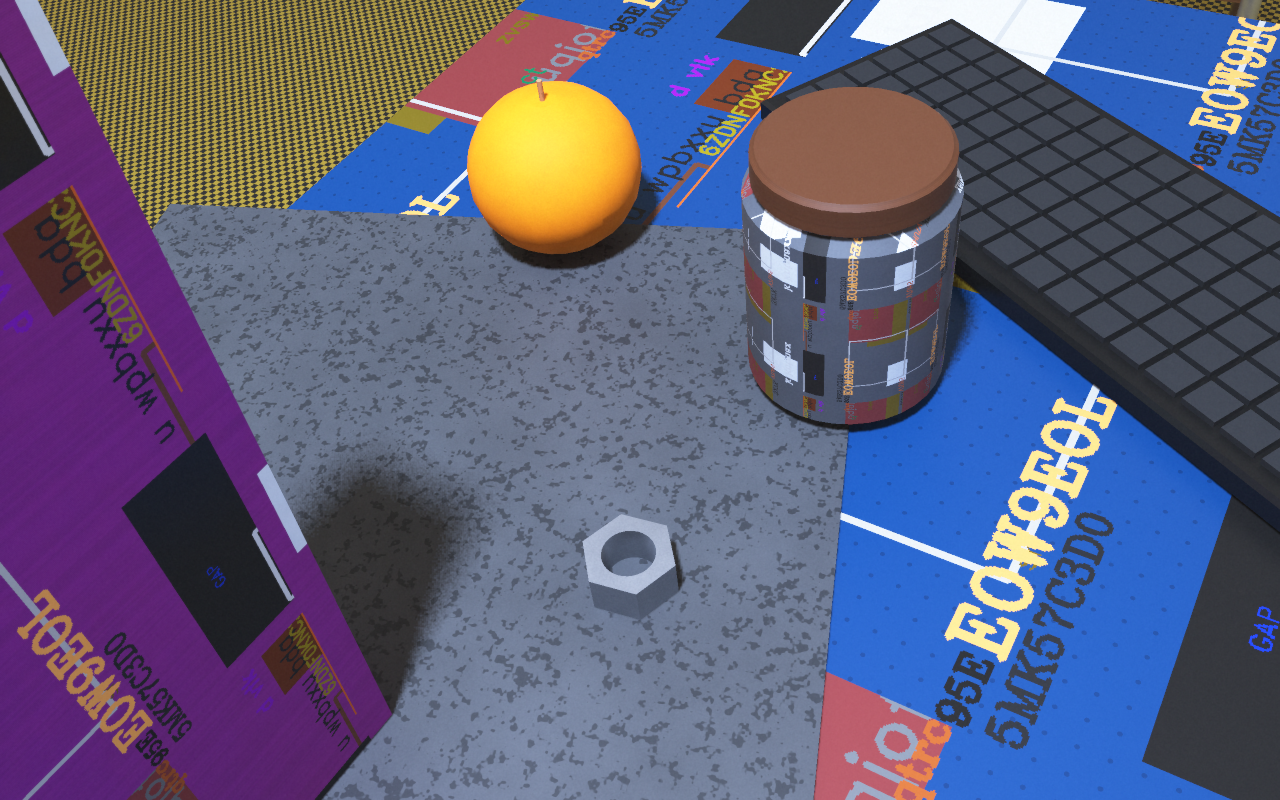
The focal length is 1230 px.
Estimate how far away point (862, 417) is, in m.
0.50
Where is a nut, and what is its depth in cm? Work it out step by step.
Pixel: (637, 587)
Edges: (622, 515), (639, 619)
Size in the image = sqrt((639 - 622)^2 + (619 - 515)^2) = 105 px
Physical size ≈ 4.0 cm
Distance = focal length * physical size / size in the image = 1230 * 4.0 / 105 = 46.9 cm
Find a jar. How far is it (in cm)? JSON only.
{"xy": [850, 252], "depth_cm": 43.5}
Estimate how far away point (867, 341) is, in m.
0.46
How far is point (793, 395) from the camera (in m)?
0.50
